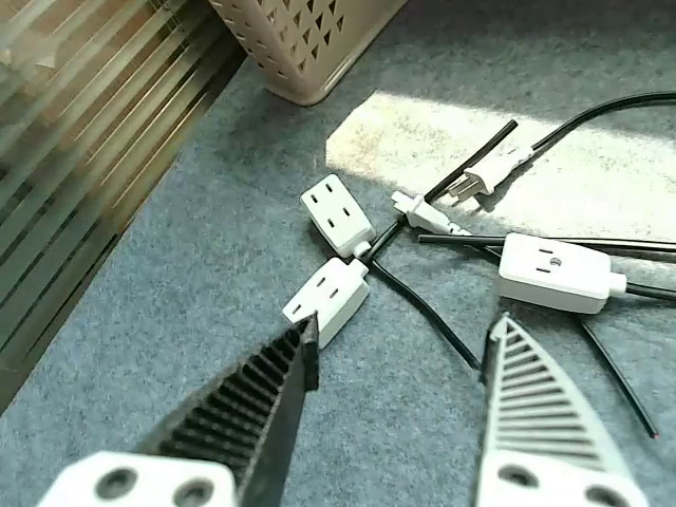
What's the camera-distance offset of point (337, 189) beyond the longer socket block @ (555, 273)? No need to be exact. Don't use digits.
Answer: seventy-seven millimetres
Range to the white socket block @ (325, 301)? No need to be exact. Don't use digits.
Answer: two hundred eighty-two millimetres
Estimate the distance from the camera to point (357, 87). No need to be exact. Don't use digits.
Answer: three hundred seventy-five millimetres
Find which of point (226, 414) and point (578, 130) lies farther from the camera.
Answer: point (578, 130)
The loose two-prong plug @ (488, 170) and point (96, 391): how much farther off is the second one? No need to be exact. Don't use digits.
Answer: fifty-one millimetres
What depth does the camera see point (196, 174) at? No need to be exact. Don't use digits.
Answer: three hundred ninety-eight millimetres
